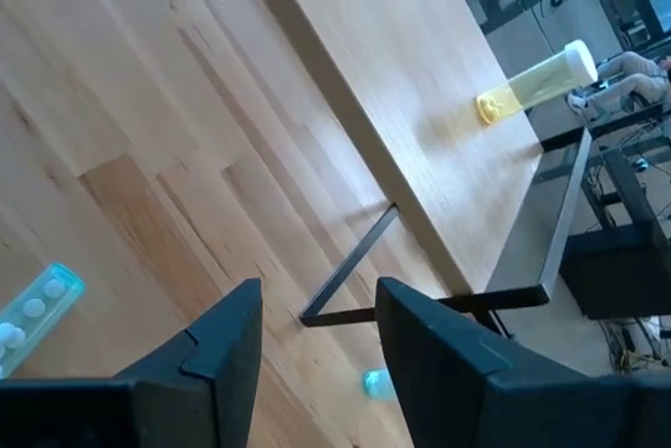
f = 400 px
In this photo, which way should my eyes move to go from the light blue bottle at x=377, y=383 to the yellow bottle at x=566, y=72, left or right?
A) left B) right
B
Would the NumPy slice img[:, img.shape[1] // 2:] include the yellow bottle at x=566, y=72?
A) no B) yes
B
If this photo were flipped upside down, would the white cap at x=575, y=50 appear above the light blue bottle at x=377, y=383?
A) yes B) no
B
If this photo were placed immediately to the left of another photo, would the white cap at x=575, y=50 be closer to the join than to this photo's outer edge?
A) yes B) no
A
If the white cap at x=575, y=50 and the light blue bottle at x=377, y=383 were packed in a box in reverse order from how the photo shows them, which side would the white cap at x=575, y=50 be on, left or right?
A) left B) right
A
